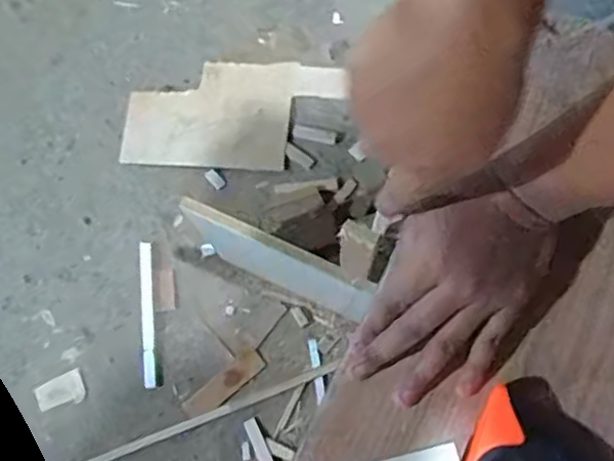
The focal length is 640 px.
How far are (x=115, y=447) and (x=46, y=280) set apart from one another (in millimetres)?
338

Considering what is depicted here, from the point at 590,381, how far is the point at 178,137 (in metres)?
0.989

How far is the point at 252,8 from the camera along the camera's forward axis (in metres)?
1.327

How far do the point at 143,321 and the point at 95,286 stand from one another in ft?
0.383

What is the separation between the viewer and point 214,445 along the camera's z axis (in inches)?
44.31

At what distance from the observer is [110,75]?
1310 mm

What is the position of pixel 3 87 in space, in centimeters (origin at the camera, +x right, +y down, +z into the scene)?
(-62.2, -29.3, 130.5)

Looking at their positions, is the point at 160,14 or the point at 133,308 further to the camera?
the point at 160,14

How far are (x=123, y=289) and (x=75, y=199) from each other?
20.7 centimetres

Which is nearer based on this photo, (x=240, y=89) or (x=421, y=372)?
(x=421, y=372)

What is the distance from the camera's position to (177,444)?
1128mm

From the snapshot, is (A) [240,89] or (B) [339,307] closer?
(B) [339,307]

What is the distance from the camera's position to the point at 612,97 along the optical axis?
301mm

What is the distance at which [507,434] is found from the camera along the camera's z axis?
0.400 m

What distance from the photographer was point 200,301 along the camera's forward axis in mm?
1181

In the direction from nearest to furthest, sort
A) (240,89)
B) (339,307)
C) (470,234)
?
(470,234) → (339,307) → (240,89)

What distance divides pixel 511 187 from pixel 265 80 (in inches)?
38.11

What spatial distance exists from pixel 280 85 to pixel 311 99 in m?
0.070

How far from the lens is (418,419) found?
42.2 centimetres

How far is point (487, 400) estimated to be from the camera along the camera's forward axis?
41.9 cm

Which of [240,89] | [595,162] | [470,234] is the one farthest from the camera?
[240,89]

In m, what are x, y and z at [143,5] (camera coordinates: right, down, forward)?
(-0.343, -0.471, 1.335)

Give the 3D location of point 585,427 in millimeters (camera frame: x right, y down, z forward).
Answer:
(183, 129, 418)
